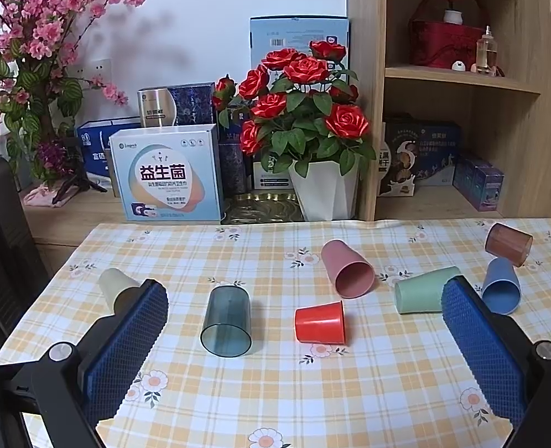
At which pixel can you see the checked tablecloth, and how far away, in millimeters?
[305, 395], 396 millimeters

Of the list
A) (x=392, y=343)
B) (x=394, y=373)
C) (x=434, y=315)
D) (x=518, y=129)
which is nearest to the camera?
(x=394, y=373)

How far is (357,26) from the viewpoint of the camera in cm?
69.4

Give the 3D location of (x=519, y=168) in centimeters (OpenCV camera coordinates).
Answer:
(62.1, -12.4, 69.9)

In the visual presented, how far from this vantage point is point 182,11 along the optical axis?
847 millimetres

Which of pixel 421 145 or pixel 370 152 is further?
pixel 421 145

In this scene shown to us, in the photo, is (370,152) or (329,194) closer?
(370,152)

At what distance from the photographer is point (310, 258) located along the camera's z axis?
2.166 feet

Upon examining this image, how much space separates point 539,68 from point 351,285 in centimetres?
65.9

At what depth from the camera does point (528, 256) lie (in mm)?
595

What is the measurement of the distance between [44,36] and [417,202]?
40.70 inches

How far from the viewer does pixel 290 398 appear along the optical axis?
1.288 ft

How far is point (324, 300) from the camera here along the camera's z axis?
55.3 centimetres

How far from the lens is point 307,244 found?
27.62 inches

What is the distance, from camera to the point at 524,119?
649mm

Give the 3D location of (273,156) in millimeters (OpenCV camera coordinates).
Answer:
(-6, -136, 684)

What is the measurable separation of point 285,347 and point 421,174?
733mm

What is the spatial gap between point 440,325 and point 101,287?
55.7 cm
